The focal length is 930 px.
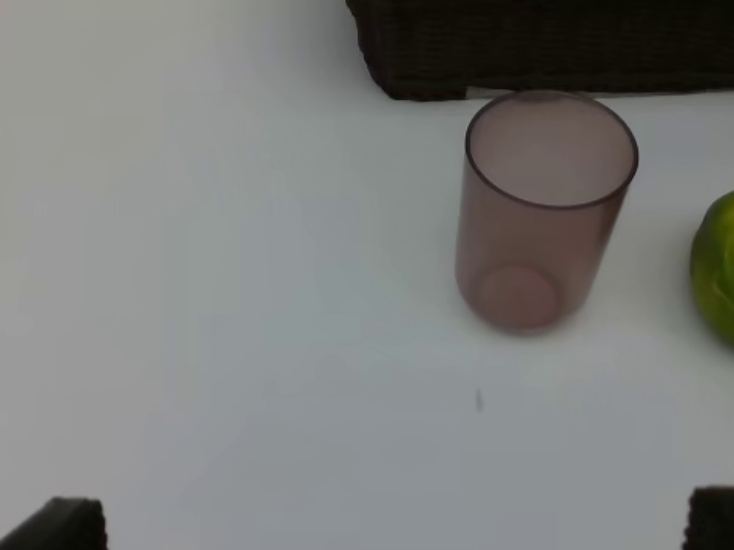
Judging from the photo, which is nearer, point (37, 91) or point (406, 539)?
point (406, 539)

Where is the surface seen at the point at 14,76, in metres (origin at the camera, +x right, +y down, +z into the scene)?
(-0.202, -0.114, 0.545)

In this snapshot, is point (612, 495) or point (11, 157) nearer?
point (612, 495)

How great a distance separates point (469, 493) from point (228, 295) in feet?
0.492

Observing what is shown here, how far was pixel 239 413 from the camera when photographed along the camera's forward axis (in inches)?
16.14

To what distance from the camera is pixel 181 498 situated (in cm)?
38.5

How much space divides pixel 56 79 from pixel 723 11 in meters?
0.365

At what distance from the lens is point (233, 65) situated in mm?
554

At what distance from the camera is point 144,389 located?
41.7 cm

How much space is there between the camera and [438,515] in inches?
15.03

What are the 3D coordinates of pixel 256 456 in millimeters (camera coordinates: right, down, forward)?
(-47, 78, 397)

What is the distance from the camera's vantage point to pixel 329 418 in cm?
40.9

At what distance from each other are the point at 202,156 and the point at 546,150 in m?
0.200

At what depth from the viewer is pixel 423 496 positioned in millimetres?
387

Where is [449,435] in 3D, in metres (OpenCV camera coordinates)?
(0.036, 0.070, 0.405)

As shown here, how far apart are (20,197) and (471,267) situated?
238 mm

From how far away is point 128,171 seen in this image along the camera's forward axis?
0.500 m

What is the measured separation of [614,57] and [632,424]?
0.683 feet

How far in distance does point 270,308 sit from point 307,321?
0.019m

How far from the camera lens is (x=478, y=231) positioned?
39.2cm

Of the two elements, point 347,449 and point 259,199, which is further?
point 259,199
